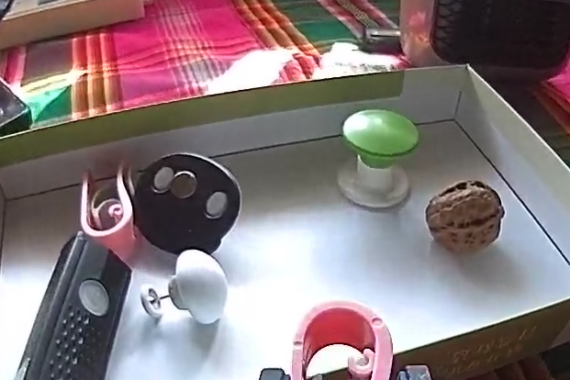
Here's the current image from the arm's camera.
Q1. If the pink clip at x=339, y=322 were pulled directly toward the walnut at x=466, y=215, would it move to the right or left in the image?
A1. Right

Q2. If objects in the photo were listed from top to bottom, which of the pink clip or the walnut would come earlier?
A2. The walnut

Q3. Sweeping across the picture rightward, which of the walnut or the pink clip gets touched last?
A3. The walnut

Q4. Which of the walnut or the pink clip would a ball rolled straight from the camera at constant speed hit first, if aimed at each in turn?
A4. The pink clip

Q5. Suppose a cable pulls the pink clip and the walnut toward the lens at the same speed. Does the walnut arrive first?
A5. No

